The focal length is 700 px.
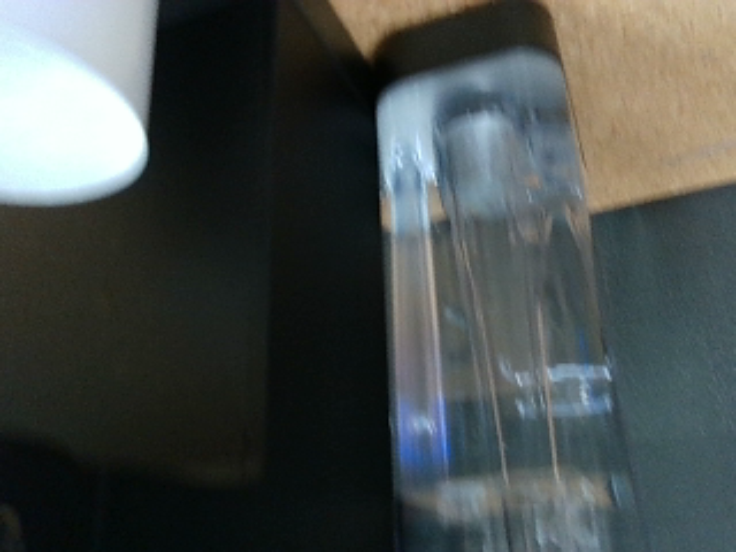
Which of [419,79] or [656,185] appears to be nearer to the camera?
[419,79]

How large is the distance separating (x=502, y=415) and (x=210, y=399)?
0.321ft

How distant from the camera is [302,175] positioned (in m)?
0.221

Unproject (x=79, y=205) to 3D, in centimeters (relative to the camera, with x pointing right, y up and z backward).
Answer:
(-9.5, 2.2, -22.4)

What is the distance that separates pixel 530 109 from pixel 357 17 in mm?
80

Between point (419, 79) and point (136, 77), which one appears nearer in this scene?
point (136, 77)

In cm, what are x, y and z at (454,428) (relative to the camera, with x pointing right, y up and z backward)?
(2.4, -5.1, -23.1)

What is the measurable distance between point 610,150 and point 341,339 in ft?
0.770

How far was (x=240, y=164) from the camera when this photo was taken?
0.675 ft

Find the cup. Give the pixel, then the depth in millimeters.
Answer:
(65, 104), 157 millimeters

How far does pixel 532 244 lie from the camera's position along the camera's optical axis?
0.258 m

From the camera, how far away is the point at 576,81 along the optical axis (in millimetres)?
332

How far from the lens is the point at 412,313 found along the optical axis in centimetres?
25.3

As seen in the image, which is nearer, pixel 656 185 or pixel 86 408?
pixel 86 408

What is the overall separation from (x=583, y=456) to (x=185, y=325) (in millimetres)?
125

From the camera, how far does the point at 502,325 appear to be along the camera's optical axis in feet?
0.797

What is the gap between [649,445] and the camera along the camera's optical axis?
39.6 cm

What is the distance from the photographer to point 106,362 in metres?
0.193
